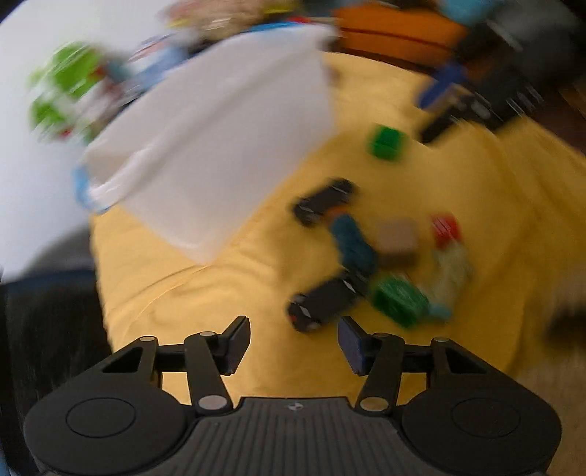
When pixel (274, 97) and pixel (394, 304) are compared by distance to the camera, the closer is pixel (394, 304).
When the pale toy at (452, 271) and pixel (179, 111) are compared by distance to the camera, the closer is the pale toy at (452, 271).
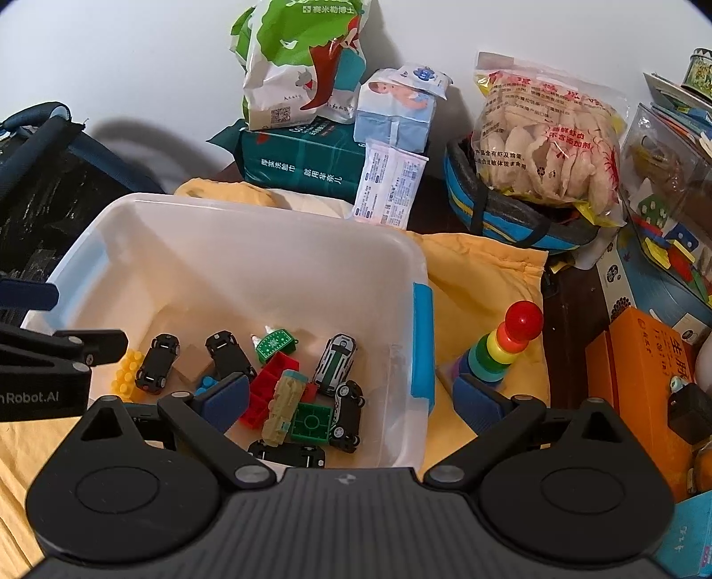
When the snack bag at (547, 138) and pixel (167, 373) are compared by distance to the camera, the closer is pixel (167, 373).
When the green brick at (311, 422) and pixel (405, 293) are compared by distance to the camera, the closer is pixel (405, 293).
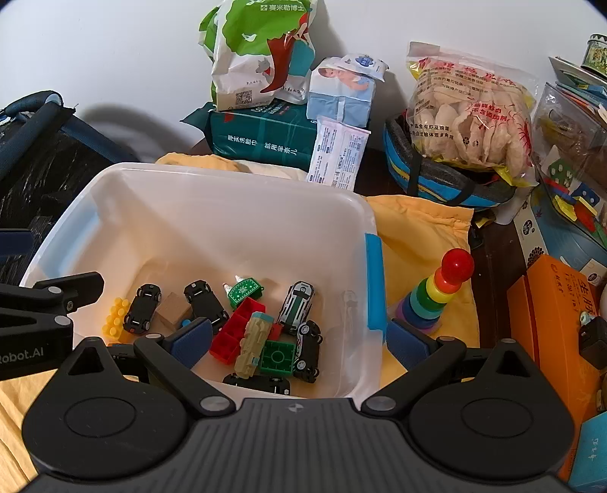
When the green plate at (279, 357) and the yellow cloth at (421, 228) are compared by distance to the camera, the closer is the green plate.
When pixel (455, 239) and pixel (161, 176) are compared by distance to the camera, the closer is pixel (161, 176).
